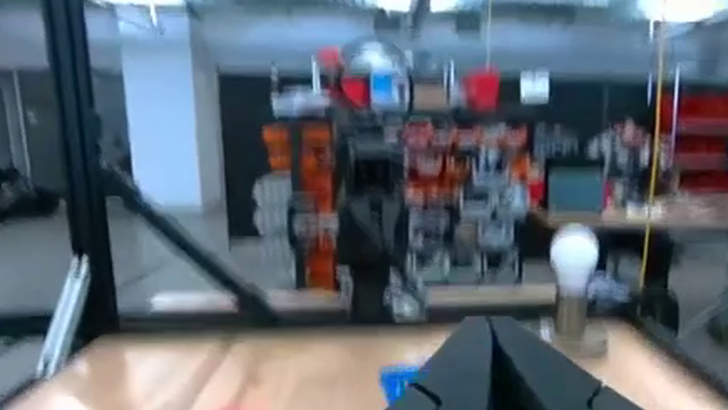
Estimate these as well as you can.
**What depth would a depth sensor at the camera report for the surface at (107, 250)? Measure in metres.**
0.76

**How far away does the surface at (178, 168) sit from the point where this was shot? Measure in metres.**
4.94

**What depth would a depth sensor at the camera report for the surface at (504, 164)? Measure in metres.**
2.20

**Who's closer to the camera, the surface at (588, 188) or the surface at (184, 151)?**
surface at (588, 188)

**Is the surface at (343, 384) nearer than 0.81 m to the camera or not?**
Yes

**depth from camera for the surface at (156, 263)
Measure in metres.**
3.64

